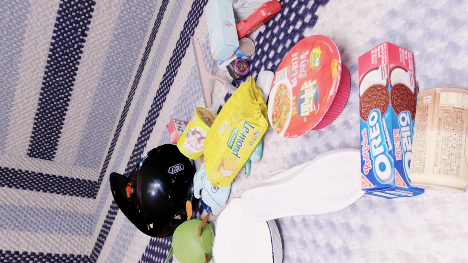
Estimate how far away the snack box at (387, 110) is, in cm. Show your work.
Endpoints: (383, 43), (393, 197)
Real span ≈ 21.3 cm
Span in pixels = √((393 − 383)² + (197 − 43)²) = 154 px
Focal length ≈ 340 px
Depth = focal length × real span / span in pixels = 340 × 21.3 / 154 = 47.0 cm
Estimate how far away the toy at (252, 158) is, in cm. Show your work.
Endpoints: (262, 145), (244, 174)
Real span ≈ 8.1 cm
Span in pixels = √((262 − 244)² + (174 − 145)²) = 34 px
Depth = focal length × real span / span in pixels = 340 × 8.1 / 34 = 81.0 cm
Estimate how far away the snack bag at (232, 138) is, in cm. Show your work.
Endpoints: (261, 90), (206, 177)
Real span ≈ 24.3 cm
Span in pixels = √((261 − 206)² + (177 − 90)²) = 103 px
Depth = focal length × real span / span in pixels = 340 × 24.3 / 103 = 80.2 cm
